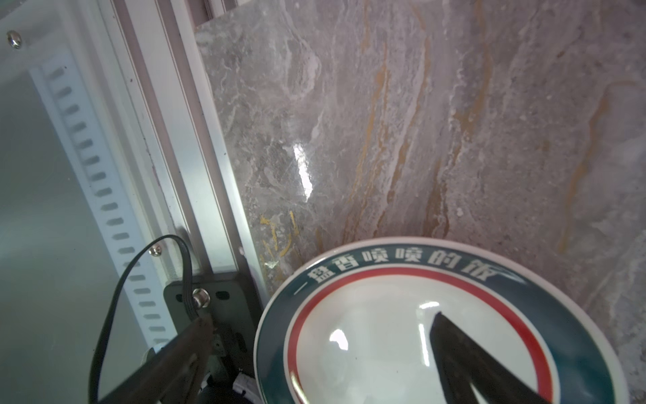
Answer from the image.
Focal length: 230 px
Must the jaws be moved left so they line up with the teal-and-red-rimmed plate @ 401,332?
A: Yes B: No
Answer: B
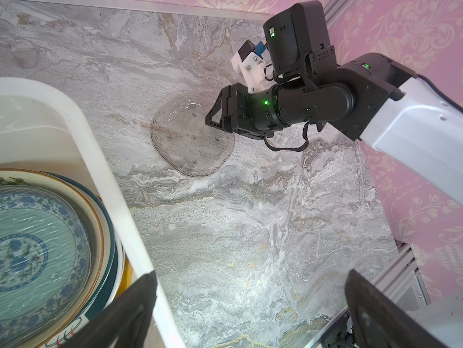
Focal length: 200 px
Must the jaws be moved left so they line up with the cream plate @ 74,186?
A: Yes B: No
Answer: A
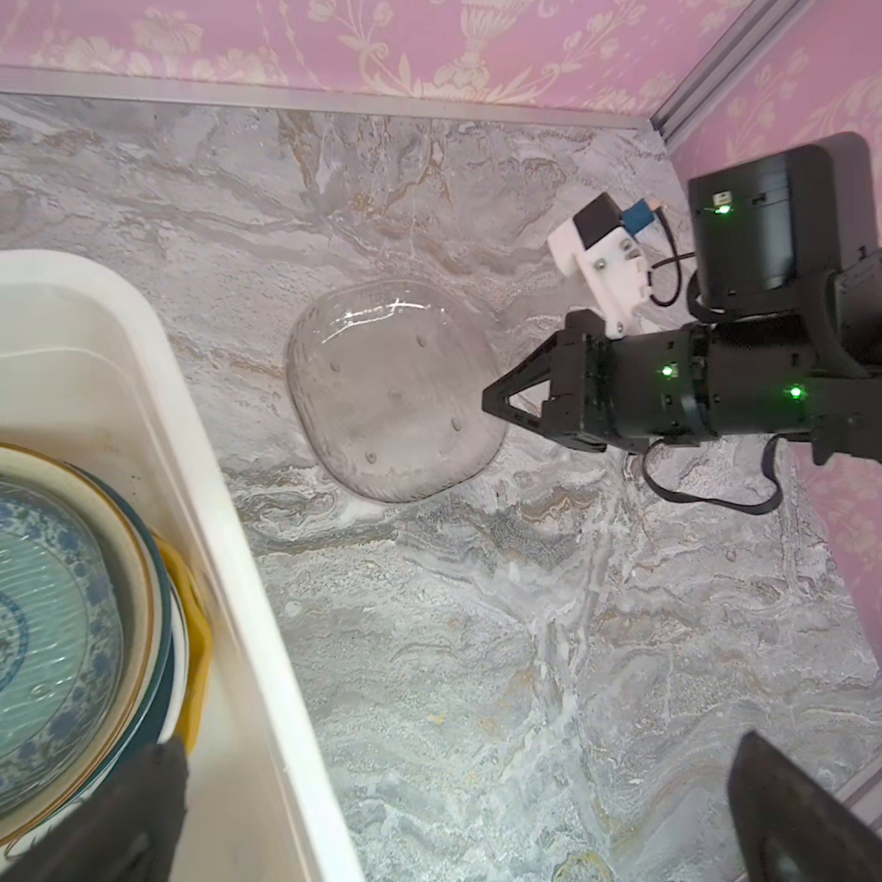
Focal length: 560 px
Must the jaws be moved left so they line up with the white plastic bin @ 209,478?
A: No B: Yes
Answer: B
